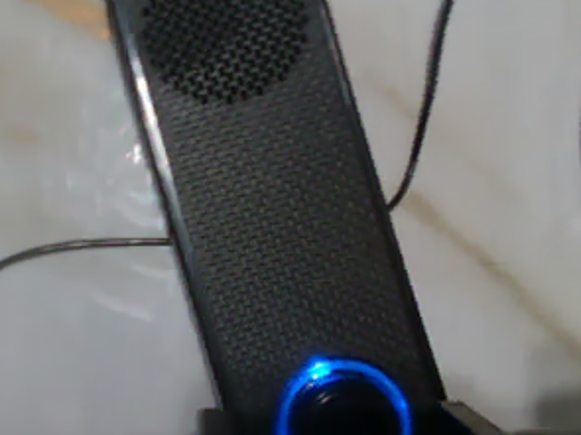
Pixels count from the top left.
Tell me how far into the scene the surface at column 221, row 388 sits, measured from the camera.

24.7 centimeters from the camera.

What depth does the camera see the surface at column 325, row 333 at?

Looks like 25.0 centimeters.

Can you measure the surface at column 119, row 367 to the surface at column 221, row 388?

Straight line: 5.8 centimeters.

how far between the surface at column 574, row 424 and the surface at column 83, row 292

My estimate is 16.8 centimeters.

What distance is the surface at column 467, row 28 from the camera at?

Looks like 31.4 centimeters.

